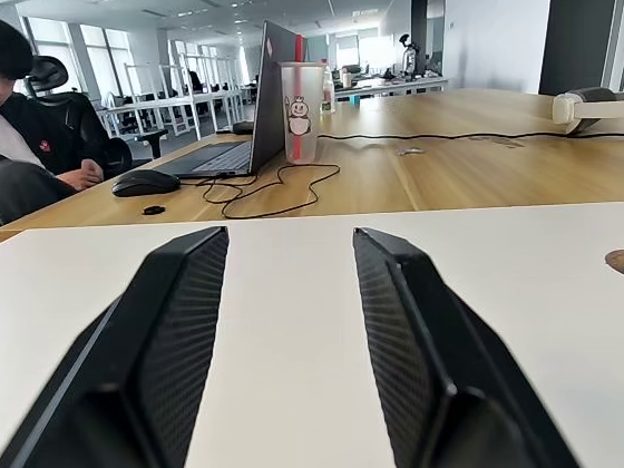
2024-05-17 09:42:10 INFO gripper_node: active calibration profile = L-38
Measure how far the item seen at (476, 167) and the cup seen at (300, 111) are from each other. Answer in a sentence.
The Euclidean distance from the item seen at (476, 167) to the cup seen at (300, 111) measures 11.3 in.
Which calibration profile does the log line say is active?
L-38
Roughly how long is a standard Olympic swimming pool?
A standard Olympic swimming pool is 50 metres long.
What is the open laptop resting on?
The wooden tabletop.
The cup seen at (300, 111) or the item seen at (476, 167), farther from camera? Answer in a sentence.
Ranking the cup seen at (300, 111) and the item seen at (476, 167) by depth, the farther comes out as the cup.
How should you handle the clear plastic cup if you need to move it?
Grip it gently around the sides and keep it upright so it neither crushes nor tips over.
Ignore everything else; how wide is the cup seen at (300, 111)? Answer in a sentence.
Side to side, the width of the cup seen at (300, 111) is about 2.6 in.
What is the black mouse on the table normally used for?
It is used to move the pointer and click on things on a computer.
